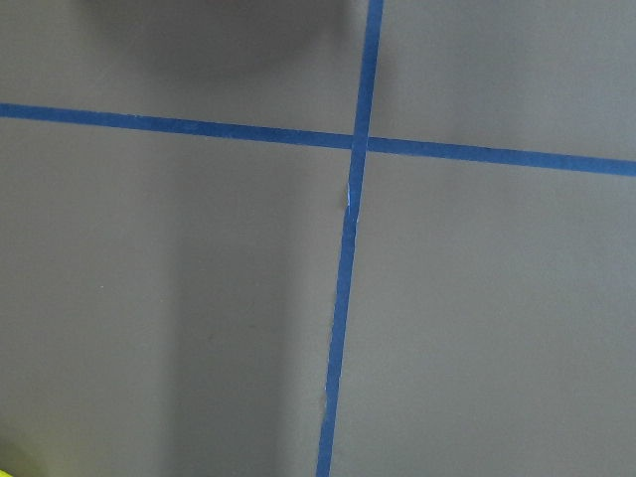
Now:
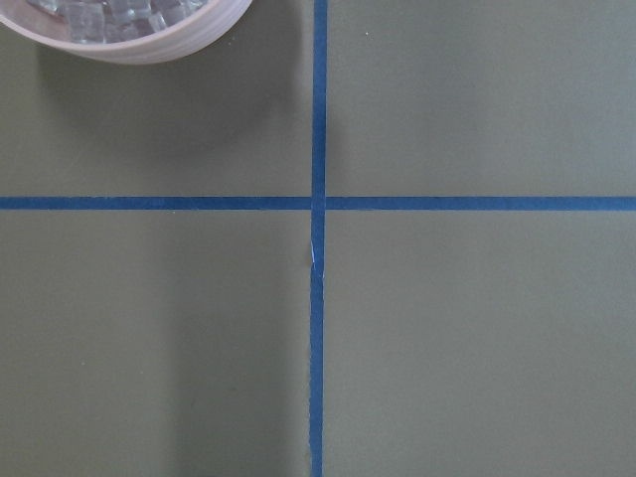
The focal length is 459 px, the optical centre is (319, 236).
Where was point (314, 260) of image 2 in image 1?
[349, 203]
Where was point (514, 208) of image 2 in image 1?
[568, 167]
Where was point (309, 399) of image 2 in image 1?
[330, 344]
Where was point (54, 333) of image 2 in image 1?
[74, 253]
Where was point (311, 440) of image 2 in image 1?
[328, 384]
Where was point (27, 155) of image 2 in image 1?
[54, 63]
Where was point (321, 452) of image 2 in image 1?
[337, 397]
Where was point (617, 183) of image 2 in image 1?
out of view
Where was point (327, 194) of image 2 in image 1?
[370, 134]
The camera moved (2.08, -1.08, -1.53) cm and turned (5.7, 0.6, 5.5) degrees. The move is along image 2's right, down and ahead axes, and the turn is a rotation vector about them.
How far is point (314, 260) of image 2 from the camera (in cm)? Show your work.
Match in image 1: (349, 203)
Lens distortion: small
Corrected for the turn = (349, 203) rotated by (-5.7, -0.6, -5.5) degrees = (343, 246)
Disparity in x = 343 - 314 = 29 px
Pixels from centre = 343 - 319 = 24 px
Depth = (focal length * move right - pixels from centre * move ahead) / disparity = (459 * 2.08 - 24 * (-1.53)) / 29 = (954.72 - (-36.72)) / 29 = 991.44 / 29 = 34.2 cm
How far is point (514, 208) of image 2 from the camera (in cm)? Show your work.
Match in image 1: (568, 167)
Lens distortion: small
Corrected for the turn = (568, 167) rotated by (-5.7, -0.6, -5.5) degrees = (553, 191)
Disparity in x = 553 - 514 = 39 px
Pixels from centre = 553 - 319 = 234 px
Depth = (focal length * move right - pixels from centre * move ahead) / disparity = (459 * 2.08 - 234 * (-1.53)) / 39 = (954.72 - (-358.02)) / 39 = 1312.74 / 39 = 33.7 cm
